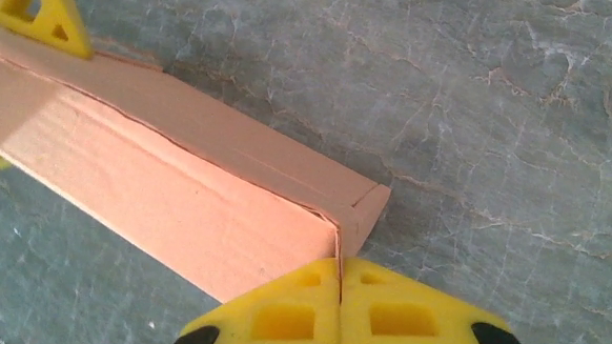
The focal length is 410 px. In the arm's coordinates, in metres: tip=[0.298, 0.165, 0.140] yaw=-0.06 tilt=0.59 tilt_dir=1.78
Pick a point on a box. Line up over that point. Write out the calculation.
Box: at (218, 195)
Going straight down, the gripper lands at: (383, 218)
Error right in the picture: about -0.040 m
Error up in the picture: about 0.017 m
Picture right, in the arm's axes = (cos(yaw), sin(yaw)) = (cos(-0.06), sin(-0.06)) = (0.998, -0.060)
Picture up, in the arm's axes = (-sin(yaw), cos(yaw)) = (0.060, 0.998)
Move = error right * picture right + error up * picture up = -0.040 * (0.998, -0.060) + 0.017 * (0.060, 0.998) = (-0.039, 0.019) m
Goal = tip + move = (0.298, 0.165) + (-0.039, 0.019) = (0.259, 0.184) m
Length of the move = sqrt((-0.039)^2 + 0.019^2) = 0.043 m
Already lined up (within 0.02 m)? 0.043 >= 0.02, so no
